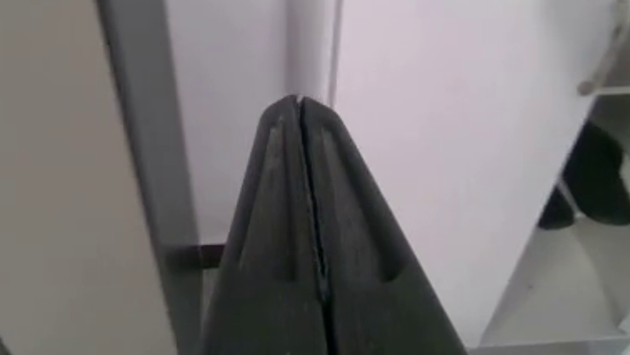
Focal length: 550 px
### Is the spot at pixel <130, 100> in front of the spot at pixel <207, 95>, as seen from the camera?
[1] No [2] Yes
[2] Yes

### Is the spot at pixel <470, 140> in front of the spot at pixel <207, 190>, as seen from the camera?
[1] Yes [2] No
[1] Yes

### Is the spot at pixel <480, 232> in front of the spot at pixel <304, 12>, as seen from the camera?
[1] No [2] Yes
[1] No

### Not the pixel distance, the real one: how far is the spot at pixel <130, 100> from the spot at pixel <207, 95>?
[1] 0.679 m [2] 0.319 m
[2] 0.319 m

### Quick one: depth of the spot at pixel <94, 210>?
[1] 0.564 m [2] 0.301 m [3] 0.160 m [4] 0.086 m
[1] 0.564 m

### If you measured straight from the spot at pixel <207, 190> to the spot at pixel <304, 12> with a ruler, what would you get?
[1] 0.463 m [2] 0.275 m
[1] 0.463 m

